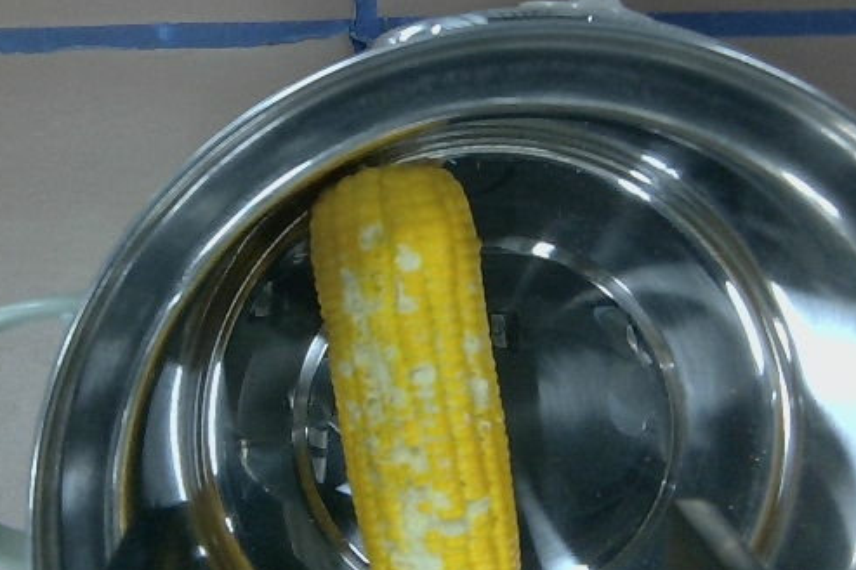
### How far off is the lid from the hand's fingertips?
14 cm

